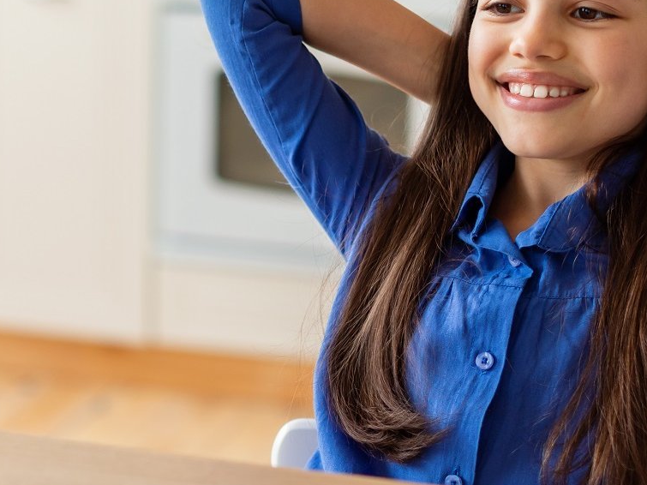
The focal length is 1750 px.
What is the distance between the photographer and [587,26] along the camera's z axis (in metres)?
1.37

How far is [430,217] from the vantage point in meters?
1.44

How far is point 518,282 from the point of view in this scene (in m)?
1.37

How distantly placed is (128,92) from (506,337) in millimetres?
1820

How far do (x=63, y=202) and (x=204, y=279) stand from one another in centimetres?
29

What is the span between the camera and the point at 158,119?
307cm

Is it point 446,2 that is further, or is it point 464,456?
point 446,2

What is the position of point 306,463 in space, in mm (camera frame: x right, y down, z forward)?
(-14, 181, 1438)

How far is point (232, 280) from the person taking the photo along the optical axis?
3.12 m

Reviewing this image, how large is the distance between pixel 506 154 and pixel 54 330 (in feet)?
6.25

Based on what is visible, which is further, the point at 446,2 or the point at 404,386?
the point at 446,2

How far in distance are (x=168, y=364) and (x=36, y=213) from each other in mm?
375

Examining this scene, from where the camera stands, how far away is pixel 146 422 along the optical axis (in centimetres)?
310

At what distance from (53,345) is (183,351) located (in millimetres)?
264

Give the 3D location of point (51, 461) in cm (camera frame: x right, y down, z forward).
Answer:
(-17, 14, 112)

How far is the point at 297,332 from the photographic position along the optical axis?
3062mm

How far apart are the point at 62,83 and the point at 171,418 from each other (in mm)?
627

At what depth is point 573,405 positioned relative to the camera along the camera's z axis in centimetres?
133

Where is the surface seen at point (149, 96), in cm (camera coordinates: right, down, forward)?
(-30, -25, 306)

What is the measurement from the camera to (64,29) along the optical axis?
3.08 m
